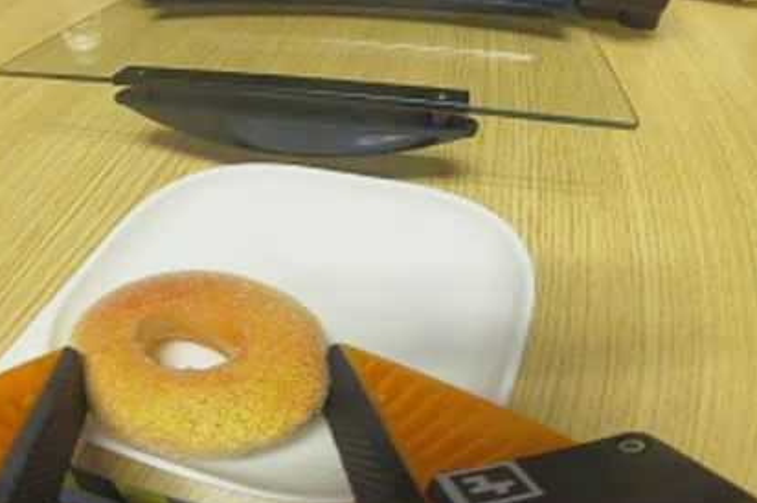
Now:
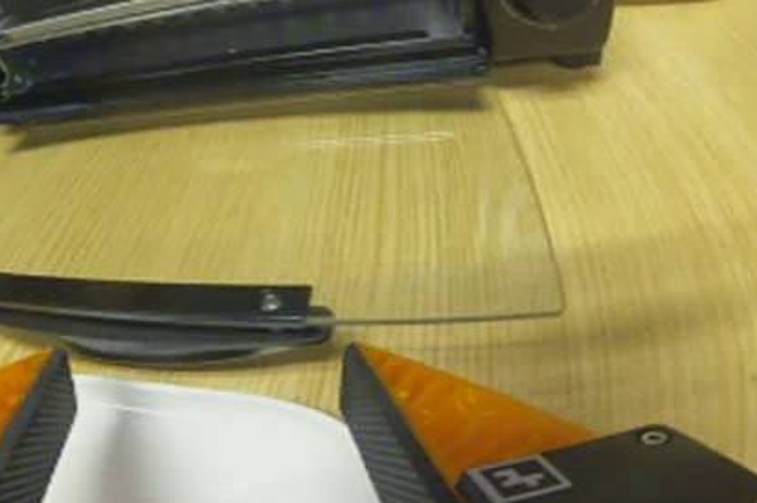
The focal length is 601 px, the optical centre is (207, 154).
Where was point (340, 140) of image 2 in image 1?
[452, 44]
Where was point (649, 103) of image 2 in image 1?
[689, 60]
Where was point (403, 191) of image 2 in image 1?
[502, 82]
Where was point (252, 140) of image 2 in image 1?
[379, 35]
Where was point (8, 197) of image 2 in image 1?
[160, 45]
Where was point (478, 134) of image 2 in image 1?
[560, 54]
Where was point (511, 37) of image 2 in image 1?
out of view
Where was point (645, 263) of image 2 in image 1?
[679, 153]
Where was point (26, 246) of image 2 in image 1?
hidden
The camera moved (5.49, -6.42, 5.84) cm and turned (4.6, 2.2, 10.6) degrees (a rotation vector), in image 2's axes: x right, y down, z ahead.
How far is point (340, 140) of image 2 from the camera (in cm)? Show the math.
Match in image 1: (452, 44)
Lens distortion: too large to triangulate
Depth ~ 28.1 cm
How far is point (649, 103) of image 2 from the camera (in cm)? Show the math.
Match in image 1: (689, 60)
Lens distortion: too large to triangulate
Depth ~ 22.6 cm
